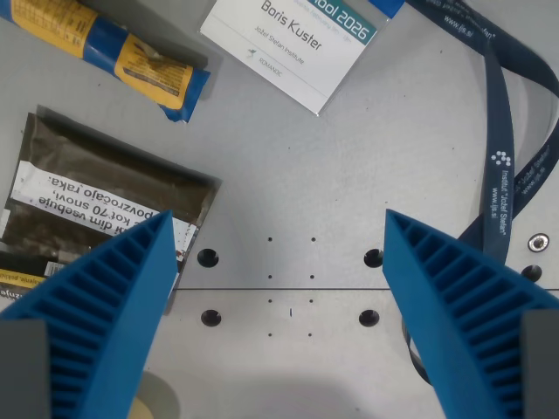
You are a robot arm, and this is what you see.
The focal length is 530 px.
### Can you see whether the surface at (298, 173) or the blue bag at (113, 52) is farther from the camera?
The surface at (298, 173) is farther.

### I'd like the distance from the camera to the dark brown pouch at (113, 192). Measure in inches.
Roughly 16.2 in from the viewpoint.

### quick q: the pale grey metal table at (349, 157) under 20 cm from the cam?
No.

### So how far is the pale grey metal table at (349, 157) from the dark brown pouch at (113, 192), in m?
I'd say 0.185 m.

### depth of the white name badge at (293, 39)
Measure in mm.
About 373 mm from the camera.

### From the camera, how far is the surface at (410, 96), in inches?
The camera is 15.4 in from the surface at (410, 96).

